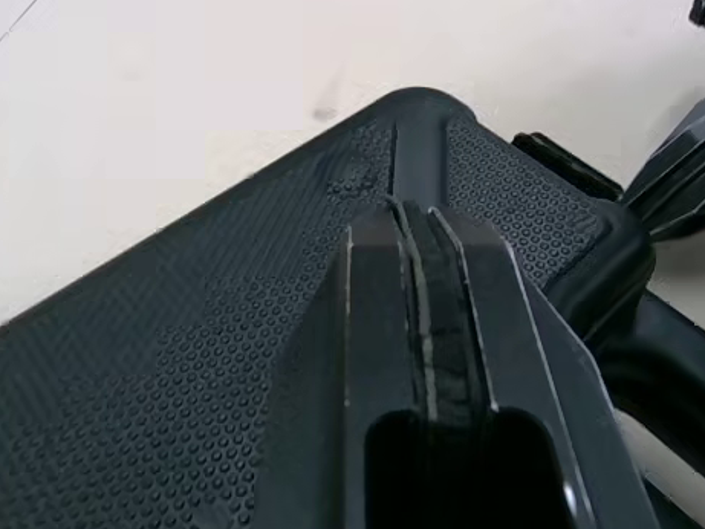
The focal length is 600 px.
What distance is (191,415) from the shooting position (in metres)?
0.090

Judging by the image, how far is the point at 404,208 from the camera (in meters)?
0.096

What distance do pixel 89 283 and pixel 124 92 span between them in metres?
0.158

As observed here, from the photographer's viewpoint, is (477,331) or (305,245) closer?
(477,331)

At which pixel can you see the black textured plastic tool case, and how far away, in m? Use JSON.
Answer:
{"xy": [141, 467], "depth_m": 0.086}

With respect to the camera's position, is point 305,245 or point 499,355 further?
point 305,245

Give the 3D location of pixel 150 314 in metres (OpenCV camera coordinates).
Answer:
(-0.034, 0.008, 0.104)

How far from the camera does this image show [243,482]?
8.2 cm

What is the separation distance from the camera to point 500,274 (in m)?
0.068

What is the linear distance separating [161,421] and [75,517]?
0.016 m

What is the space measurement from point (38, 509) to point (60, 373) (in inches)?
0.86

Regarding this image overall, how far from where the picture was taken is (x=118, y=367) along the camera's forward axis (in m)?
0.098

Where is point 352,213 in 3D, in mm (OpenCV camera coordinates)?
(0, -10, 114)

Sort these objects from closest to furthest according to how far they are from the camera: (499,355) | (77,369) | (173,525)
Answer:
(499,355) → (173,525) → (77,369)

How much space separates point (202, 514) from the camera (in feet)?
0.262

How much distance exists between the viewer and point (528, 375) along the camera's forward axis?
58 millimetres

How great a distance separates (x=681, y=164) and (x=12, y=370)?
0.152 meters

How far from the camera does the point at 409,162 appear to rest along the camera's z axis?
0.390ft
